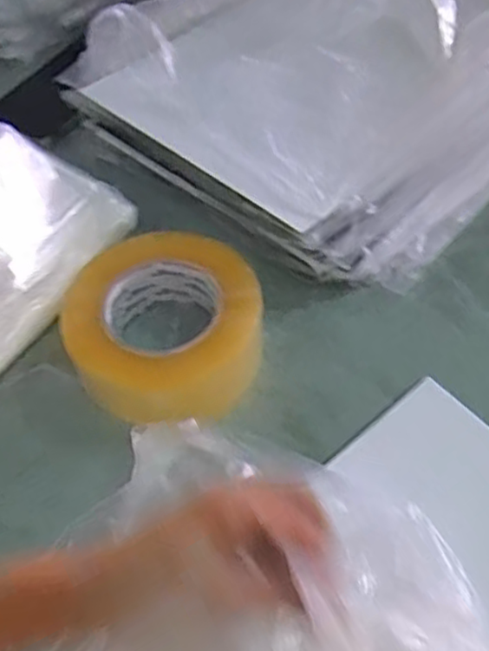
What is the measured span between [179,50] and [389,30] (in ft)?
0.663

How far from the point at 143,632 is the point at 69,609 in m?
0.070

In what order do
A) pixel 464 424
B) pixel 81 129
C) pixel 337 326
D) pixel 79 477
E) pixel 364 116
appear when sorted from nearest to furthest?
pixel 464 424 → pixel 79 477 → pixel 337 326 → pixel 364 116 → pixel 81 129

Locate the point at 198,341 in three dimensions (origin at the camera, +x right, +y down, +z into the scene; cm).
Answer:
(-3.0, 1.1, 45.8)

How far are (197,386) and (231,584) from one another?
0.177 meters

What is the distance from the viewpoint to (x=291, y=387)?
1.619ft

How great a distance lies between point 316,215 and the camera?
516 mm

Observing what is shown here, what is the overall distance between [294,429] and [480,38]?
0.421 meters

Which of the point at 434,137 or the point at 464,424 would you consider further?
the point at 434,137

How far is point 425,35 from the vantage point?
65.6cm

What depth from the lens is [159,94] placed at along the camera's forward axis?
635mm

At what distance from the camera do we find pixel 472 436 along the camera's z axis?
400 mm

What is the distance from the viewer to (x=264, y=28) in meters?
0.671

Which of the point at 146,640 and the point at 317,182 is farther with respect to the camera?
the point at 317,182

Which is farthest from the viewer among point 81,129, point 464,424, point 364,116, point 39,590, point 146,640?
point 81,129

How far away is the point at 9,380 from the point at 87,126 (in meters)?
0.264

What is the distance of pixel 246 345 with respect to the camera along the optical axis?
479mm

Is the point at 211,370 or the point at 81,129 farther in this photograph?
the point at 81,129

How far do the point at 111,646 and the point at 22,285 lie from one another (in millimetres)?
255

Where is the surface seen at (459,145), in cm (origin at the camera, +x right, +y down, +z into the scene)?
(17.7, -14.8, 56.7)

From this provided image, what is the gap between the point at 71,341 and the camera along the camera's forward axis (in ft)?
1.544

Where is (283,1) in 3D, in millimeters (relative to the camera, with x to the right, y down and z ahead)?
(39, -323, 701)

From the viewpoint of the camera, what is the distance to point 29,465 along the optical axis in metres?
0.469
